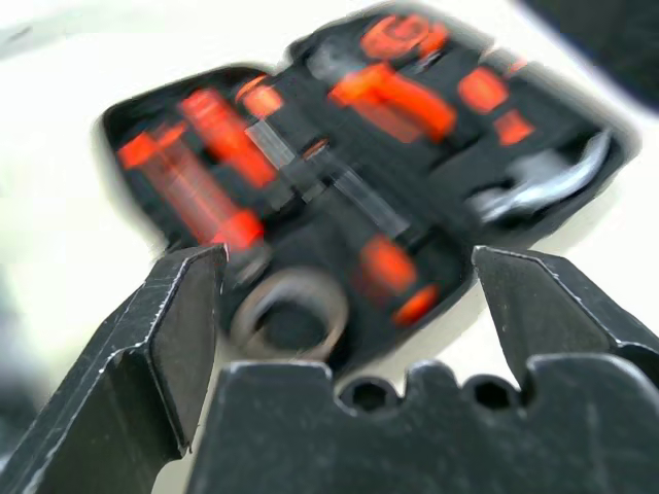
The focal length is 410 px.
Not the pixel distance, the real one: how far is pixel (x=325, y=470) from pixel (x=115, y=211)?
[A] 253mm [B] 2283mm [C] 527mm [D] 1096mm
[A] 253mm
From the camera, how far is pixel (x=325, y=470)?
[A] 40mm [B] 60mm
[A] 40mm
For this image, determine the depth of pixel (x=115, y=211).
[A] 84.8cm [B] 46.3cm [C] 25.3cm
[C] 25.3cm
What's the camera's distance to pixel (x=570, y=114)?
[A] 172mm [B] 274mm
[B] 274mm
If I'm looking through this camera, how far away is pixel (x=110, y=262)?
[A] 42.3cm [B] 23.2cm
[B] 23.2cm
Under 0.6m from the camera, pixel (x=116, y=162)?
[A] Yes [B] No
[A] Yes
